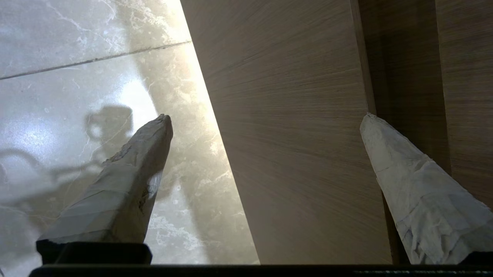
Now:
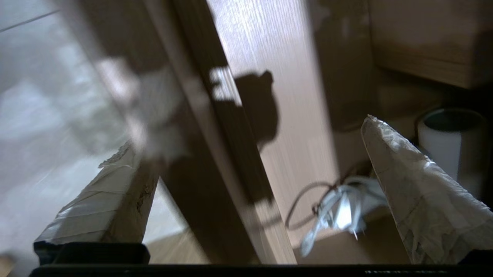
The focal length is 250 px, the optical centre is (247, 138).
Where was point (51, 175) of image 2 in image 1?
out of view
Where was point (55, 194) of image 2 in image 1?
out of view
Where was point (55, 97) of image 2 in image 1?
out of view
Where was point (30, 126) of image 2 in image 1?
out of view
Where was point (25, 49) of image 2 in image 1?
out of view
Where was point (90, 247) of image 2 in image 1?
on the gripper
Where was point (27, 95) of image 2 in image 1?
out of view
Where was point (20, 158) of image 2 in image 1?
out of view
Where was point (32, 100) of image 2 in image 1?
out of view
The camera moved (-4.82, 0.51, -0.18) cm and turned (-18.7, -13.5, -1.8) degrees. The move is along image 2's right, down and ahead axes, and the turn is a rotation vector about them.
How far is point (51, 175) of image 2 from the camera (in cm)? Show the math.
Same point in image 1: out of view, so can't triangulate
Depth ≈ 57.8 cm
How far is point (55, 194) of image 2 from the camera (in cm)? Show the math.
Same point in image 1: out of view, so can't triangulate
Depth ≈ 59.9 cm
